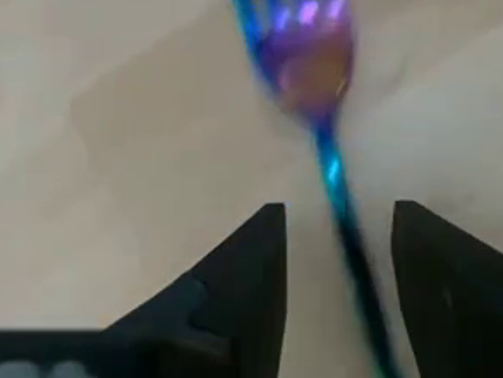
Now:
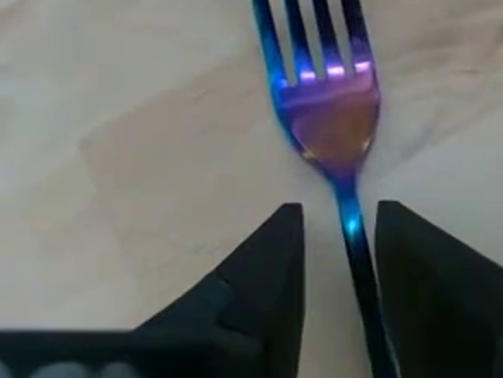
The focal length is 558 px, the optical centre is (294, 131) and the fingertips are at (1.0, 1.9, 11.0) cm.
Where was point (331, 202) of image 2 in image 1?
[312, 153]
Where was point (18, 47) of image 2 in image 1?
[3, 18]
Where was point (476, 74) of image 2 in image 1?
[451, 3]
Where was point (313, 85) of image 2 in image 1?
[286, 33]
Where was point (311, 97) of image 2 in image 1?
[286, 44]
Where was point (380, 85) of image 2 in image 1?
[352, 25]
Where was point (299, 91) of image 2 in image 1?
[273, 41]
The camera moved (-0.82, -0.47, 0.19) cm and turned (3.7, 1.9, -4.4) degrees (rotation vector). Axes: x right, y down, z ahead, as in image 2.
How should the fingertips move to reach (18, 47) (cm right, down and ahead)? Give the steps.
Same point in image 1: (3, 18)
Lens distortion: small
Corrected for the turn = (3, 18) rotated by (-3.7, -1.9, 4.4) degrees = (-9, 31)
Disparity in x = -9 - 18 = -27 px
Pixels from centre = -9 - 294 = -303 px
Depth = (focal length * move right - pixels from centre * move ahead) / disparity = (558 * (-0.82) - (-303) * 0.19) / (-27) = (-457.56 - (-57.57)) / (-27) = -399.99 / (-27) = 14.8 cm
Right of the camera = (x - centre x) * depth / focal length = (18 - 294) * 14.8 / 558 = -7.3 cm
Down from the camera = (y - centre y) * depth / focal length = (47 - 131) * 14.8 / 558 = -2.2 cm
From the fingertips = (right, down, depth) - fingertips = (-7.3, -2.2, 14.8) - (1.0, 1.9, 11.0) = (-8.3, -4.1, 3.8) cm
Between the fingers? no
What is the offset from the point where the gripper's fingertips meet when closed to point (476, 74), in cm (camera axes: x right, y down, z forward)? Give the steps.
Same point in image 1: (451, 3)
Lens distortion: small
Corrected for the turn = (451, 3) rotated by (-3.7, -1.9, 4.4) degrees = (437, 53)
Disparity in x = 437 - 476 = -39 px
Pixels from centre = 437 - 294 = 143 px
Depth = (focal length * move right - pixels from centre * move ahead) / disparity = (558 * (-0.82) - 143 * 0.19) / (-39) = (-457.56 - 27.17) / (-39) = -484.73 / (-39) = 12.4 cm
Right of the camera = (x - centre x) * depth / focal length = (476 - 294) * 12.4 / 558 = 4.0 cm
Down from the camera = (y - centre y) * depth / focal length = (74 - 131) * 12.4 / 558 = -1.3 cm
From the fingertips = (right, down, depth) - fingertips = (4.0, -1.3, 12.4) - (1.0, 1.9, 11.0) = (3.0, -3.2, 1.4) cm
Between the fingers? no
